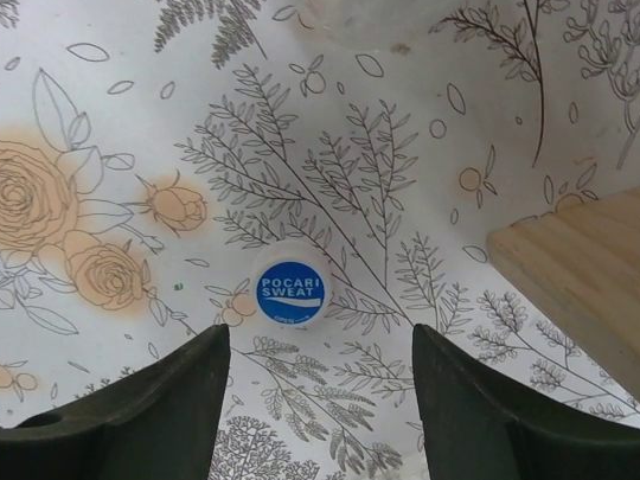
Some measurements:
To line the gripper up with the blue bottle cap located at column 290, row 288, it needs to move 1.0 centimetres left.
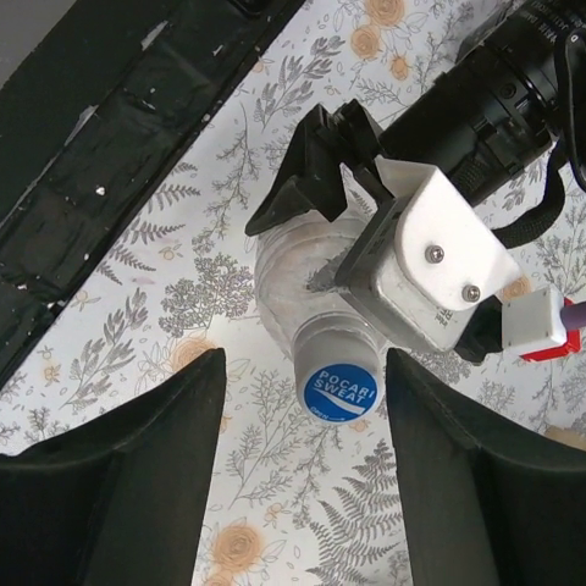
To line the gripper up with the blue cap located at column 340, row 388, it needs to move 1.2 centimetres right.
